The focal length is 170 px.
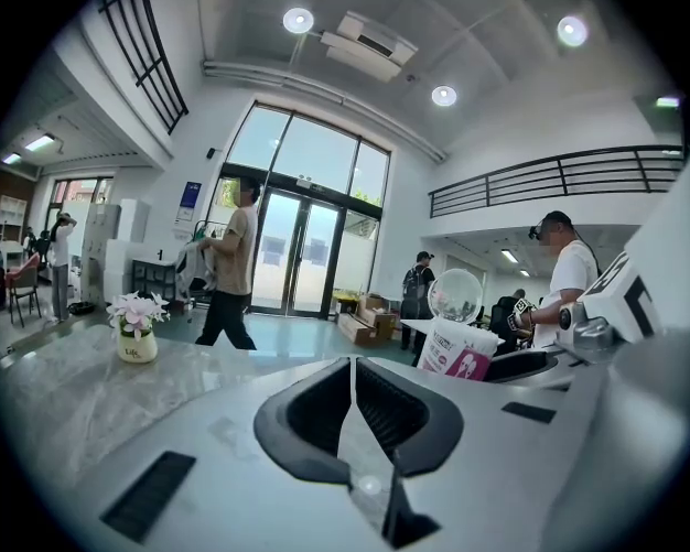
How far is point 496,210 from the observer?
7.353ft

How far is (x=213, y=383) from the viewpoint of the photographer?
317 mm

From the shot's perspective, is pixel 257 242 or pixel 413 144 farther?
pixel 413 144

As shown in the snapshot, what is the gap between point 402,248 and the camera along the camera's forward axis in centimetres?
369.6

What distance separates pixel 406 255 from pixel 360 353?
2.52 m

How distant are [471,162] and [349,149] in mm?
2816

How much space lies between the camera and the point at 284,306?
304.2 cm

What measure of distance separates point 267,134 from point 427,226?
410.4 centimetres

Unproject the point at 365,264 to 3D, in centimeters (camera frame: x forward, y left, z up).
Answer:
(366.8, -45.2, 24.6)

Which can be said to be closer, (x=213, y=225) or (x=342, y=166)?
(x=213, y=225)

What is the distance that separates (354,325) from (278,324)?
1.25m

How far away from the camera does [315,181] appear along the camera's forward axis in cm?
309.8

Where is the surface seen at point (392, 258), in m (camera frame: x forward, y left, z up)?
(3.610, -1.065, 0.395)

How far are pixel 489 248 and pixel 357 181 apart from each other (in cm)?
394.9

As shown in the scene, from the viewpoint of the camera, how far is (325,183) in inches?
125.40

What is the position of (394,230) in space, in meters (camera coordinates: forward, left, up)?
(3.569, -1.092, 1.015)

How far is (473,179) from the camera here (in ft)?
8.93

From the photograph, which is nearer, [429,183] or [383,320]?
[383,320]

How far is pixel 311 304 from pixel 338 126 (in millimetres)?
4075

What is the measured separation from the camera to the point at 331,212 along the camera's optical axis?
328.7cm

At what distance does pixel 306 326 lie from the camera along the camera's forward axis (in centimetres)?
279.4
